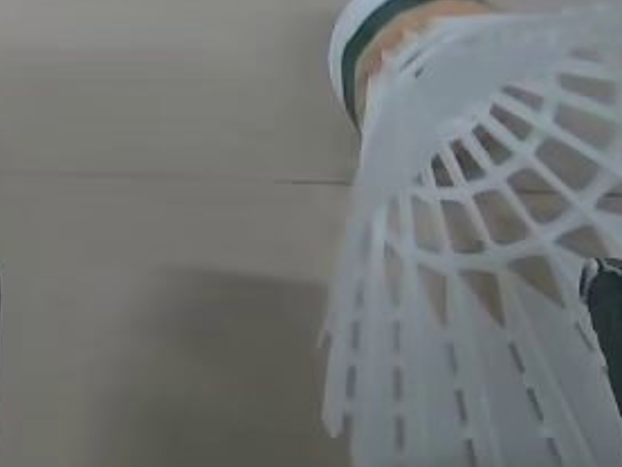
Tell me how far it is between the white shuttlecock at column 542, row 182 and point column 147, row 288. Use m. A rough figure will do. ~0.06 m.
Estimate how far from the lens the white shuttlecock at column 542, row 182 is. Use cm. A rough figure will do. ~14 cm.
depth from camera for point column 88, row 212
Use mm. ~134 mm.
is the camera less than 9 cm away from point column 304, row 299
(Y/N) N.
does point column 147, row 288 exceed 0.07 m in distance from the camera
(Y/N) Y.
